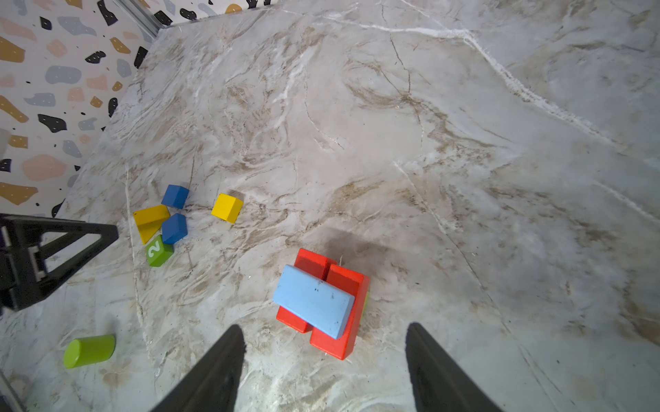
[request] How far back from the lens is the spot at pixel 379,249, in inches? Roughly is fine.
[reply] The spot at pixel 379,249 sits about 9in away.
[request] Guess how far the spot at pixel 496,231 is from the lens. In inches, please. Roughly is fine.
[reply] That's 8in.
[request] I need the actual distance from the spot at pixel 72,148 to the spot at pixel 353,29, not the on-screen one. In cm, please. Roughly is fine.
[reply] That's roughly 67cm.
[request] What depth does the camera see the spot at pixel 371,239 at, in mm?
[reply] Maybe 235mm.
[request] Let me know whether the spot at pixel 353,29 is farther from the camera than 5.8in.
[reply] Yes.
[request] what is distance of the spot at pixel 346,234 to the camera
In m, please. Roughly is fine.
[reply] Estimated at 0.25m.
